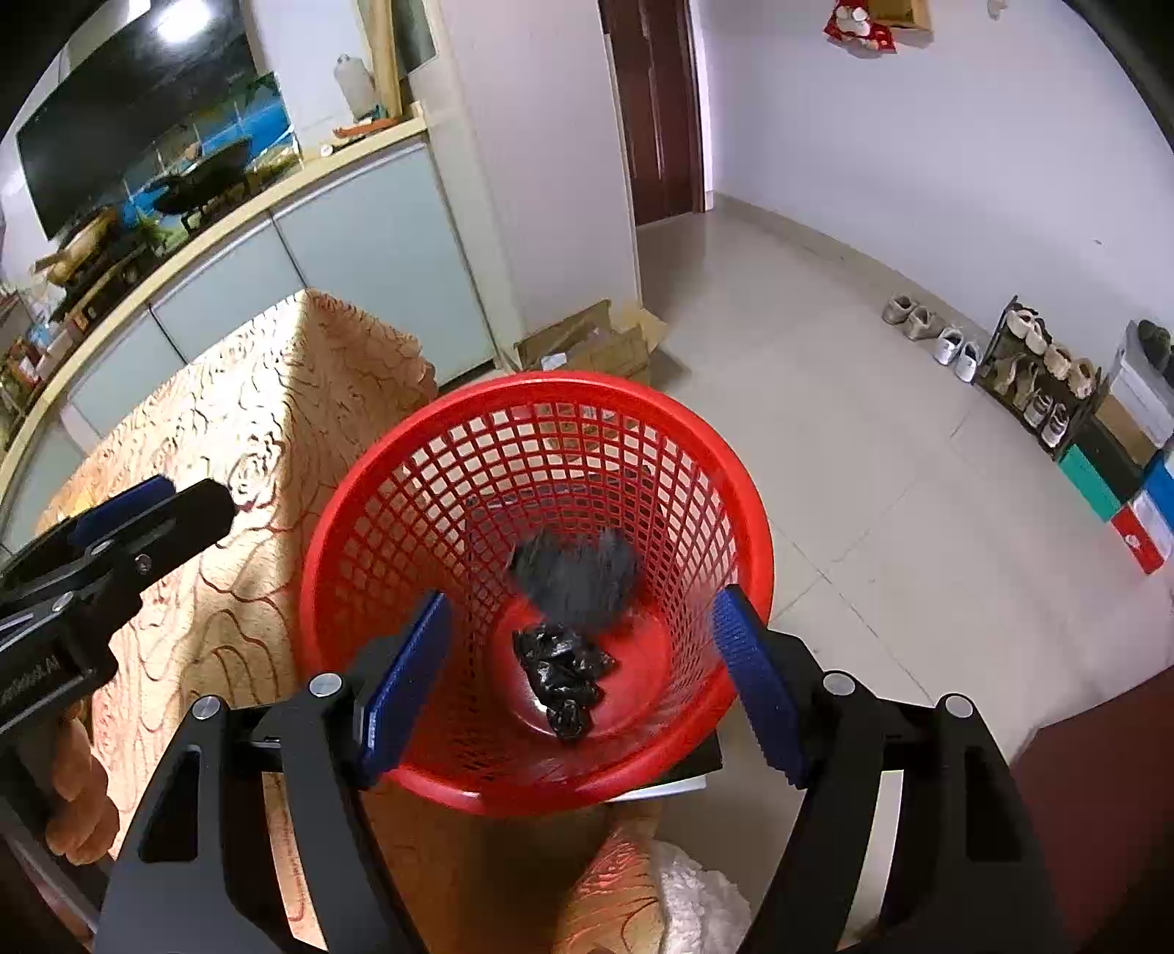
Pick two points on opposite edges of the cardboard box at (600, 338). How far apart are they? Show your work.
Actual span ≈ 26.7 cm
Endpoints: (538, 331), (658, 345)
Span in the image = sqrt((658 - 538)^2 + (345 - 331)^2) = 121 px
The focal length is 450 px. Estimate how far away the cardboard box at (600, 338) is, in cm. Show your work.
Depth = focal length * actual span / span in the image = 450 * 26.7 / 121 = 99.3 cm
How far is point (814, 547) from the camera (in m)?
0.855
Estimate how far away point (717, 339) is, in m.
1.274
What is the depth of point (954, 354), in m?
1.046
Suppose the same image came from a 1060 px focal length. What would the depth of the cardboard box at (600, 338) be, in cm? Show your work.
Depth = focal length * actual span / span in the image = 1060 * 26.7 / 121 = 233.9 cm
